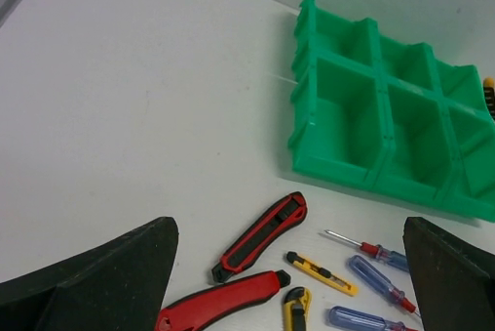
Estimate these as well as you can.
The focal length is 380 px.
[request] Measuring in pixels up from the bottom edge of the photo, is the yellow box cutter at (305,265) at a greater height than the red utility knife at (287,212)?
[reply] No.
[request] To avoid crossing, the arm entering from the image's right edge should take which object, the blue screwdriver at (392,258) or the yellow box cutter at (305,265)?
[reply] The blue screwdriver.
[request] Which side of the yellow box cutter at (305,265), right or left, should a spoon go if it must sit between the yellow box cutter at (305,265) and the blue screwdriver at (392,258) in the picture?
[reply] Right.
